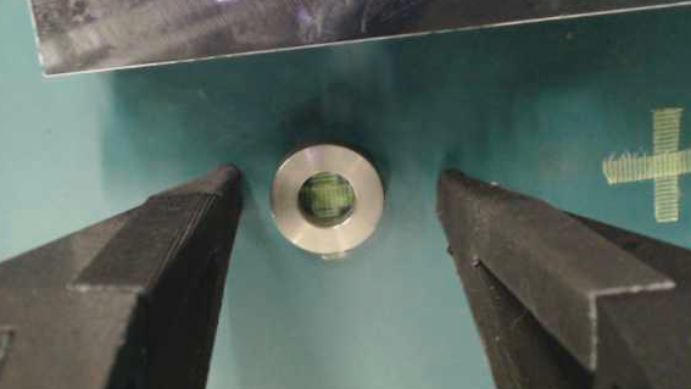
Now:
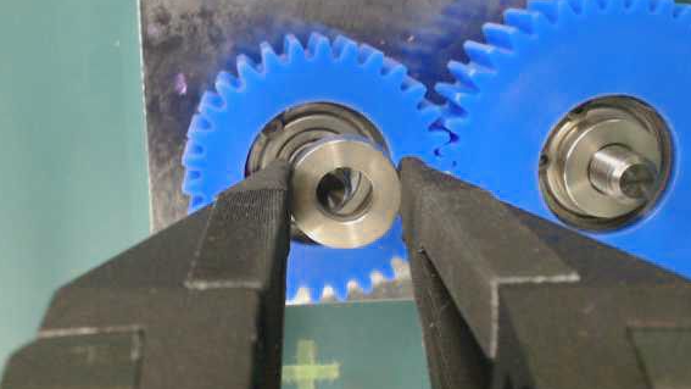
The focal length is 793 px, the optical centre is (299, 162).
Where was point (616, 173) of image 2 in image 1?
out of view
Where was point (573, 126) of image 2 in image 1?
out of view
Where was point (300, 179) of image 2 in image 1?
moved
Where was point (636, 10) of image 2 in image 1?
out of view
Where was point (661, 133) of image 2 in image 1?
out of view
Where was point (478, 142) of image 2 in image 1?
out of view
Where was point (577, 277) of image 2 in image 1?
on the gripper
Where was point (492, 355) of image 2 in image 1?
on the gripper
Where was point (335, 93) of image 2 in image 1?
out of view
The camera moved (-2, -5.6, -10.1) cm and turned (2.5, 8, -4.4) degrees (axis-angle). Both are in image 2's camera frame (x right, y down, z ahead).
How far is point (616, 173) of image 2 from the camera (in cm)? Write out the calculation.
Same point in image 1: out of view, so can't triangulate
Estimated depth ≈ 18.0 cm
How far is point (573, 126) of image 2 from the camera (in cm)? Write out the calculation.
Same point in image 1: out of view, so can't triangulate
Estimated depth ≈ 19.0 cm
